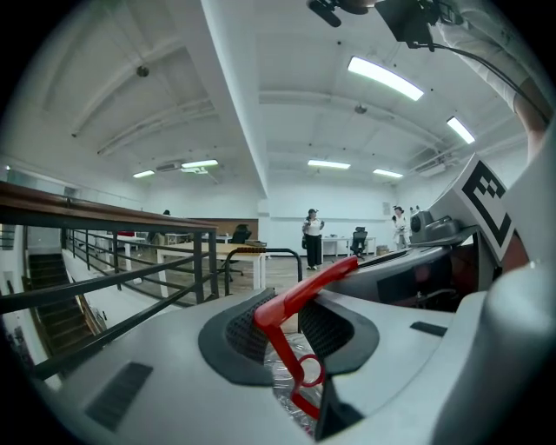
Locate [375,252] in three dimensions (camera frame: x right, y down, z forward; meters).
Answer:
(3.567, 1.144, 4.356)

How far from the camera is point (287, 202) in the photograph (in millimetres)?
4723

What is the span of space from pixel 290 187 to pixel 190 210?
4.084 meters

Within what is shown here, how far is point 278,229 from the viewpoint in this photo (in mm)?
4691

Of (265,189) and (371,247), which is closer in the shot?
(265,189)

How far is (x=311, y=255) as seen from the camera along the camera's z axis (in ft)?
10.922

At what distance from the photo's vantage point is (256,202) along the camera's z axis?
4.716 meters

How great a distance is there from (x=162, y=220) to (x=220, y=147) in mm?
3867

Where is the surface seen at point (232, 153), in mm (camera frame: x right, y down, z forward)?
(-1574, -2172, 3665)

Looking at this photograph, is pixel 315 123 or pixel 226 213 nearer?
pixel 315 123

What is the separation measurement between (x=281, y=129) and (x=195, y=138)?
2.396 meters

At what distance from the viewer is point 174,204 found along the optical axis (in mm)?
4591

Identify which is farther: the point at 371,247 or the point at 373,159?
the point at 371,247

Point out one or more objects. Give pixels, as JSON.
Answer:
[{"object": "handle", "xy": [299, 300]}]

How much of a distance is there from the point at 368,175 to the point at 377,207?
4.558 feet

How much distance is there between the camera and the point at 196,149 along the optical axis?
3317 mm

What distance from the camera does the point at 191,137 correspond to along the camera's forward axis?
2784 millimetres

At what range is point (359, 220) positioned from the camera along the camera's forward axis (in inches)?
187.71
